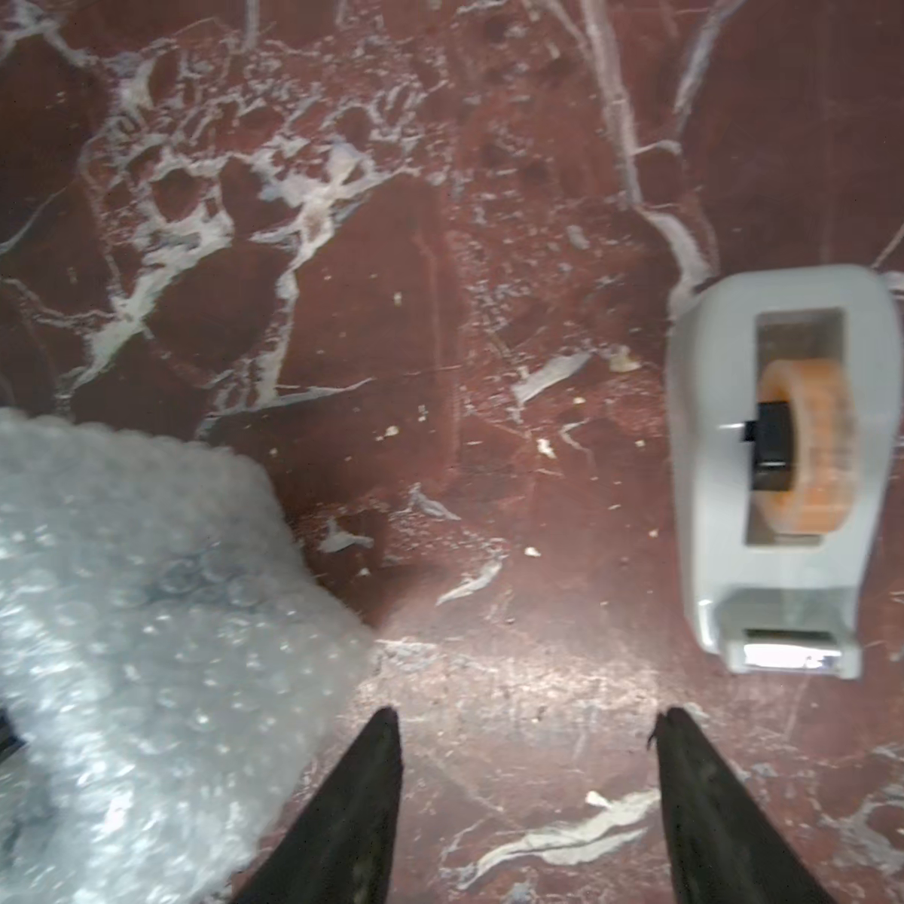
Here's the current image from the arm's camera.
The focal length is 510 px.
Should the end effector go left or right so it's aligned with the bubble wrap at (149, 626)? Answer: Left.
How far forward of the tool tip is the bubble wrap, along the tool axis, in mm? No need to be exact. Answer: 36 mm.
